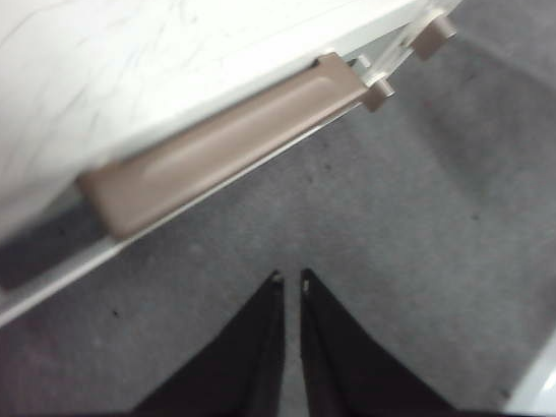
- gripper opening for the handle: 3 centimetres
- depth of the handle: 17 centimetres
